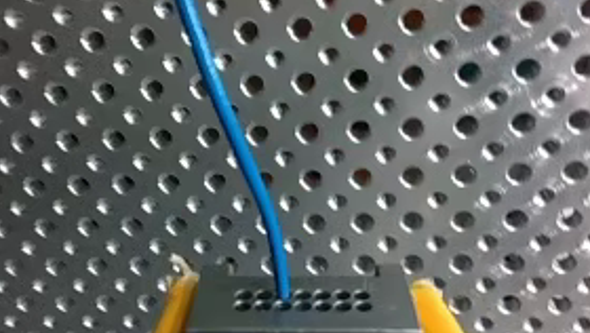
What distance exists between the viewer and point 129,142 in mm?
261

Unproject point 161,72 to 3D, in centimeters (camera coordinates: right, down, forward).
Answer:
(-5.2, -3.6, 24.9)

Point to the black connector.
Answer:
[304,319]

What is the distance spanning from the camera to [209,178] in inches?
10.47

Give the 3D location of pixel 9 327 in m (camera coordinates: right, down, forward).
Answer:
(-0.139, 0.079, 0.305)

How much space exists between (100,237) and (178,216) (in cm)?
3.9

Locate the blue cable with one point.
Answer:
(228, 129)

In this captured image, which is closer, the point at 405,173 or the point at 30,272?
the point at 405,173

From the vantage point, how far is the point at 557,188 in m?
0.246

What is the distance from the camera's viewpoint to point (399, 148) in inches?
9.75

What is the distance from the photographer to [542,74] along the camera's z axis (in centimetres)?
23.2

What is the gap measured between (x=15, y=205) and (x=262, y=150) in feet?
0.381

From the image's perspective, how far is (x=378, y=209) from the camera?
0.848 ft

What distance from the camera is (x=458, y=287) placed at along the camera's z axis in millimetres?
267

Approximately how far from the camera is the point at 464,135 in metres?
0.244

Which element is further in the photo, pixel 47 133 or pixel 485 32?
pixel 47 133

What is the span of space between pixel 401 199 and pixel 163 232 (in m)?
0.104

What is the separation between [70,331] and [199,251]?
0.272 feet

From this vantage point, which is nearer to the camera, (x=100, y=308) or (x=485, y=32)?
(x=485, y=32)
